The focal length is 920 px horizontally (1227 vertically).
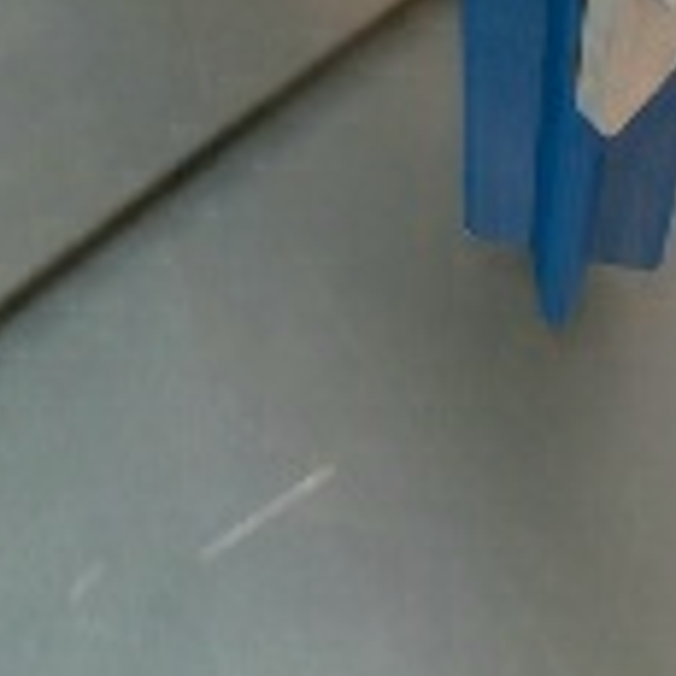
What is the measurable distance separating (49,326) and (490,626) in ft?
0.378

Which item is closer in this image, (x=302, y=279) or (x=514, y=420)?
(x=514, y=420)

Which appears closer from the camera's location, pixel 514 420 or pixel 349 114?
pixel 514 420

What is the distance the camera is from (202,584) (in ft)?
0.655

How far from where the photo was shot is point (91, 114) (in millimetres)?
225

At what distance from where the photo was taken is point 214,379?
217mm

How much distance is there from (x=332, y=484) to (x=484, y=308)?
0.046 metres

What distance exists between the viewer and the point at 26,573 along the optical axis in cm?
20.7

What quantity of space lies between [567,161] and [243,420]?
0.089 metres

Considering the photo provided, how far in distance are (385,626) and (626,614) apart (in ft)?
0.158

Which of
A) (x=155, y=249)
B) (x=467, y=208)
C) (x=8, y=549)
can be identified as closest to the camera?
(x=467, y=208)

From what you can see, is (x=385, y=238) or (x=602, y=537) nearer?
(x=602, y=537)

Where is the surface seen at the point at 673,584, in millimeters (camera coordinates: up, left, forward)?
(-38, -68, 184)

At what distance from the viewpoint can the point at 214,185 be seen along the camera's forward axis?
0.238 meters

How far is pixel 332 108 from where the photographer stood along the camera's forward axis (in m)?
0.242

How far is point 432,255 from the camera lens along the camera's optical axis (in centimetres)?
22.1

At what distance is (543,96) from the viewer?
0.519ft

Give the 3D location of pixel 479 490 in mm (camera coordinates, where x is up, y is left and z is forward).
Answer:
(-24, -30, 198)

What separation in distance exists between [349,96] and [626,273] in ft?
0.266

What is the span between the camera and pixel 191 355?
220 mm

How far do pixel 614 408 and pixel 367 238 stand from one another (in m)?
0.067

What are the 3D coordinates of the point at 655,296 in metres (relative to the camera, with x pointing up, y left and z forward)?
(0.007, -0.074, 0.208)

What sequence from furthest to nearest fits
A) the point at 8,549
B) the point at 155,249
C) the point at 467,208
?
the point at 155,249 > the point at 8,549 > the point at 467,208
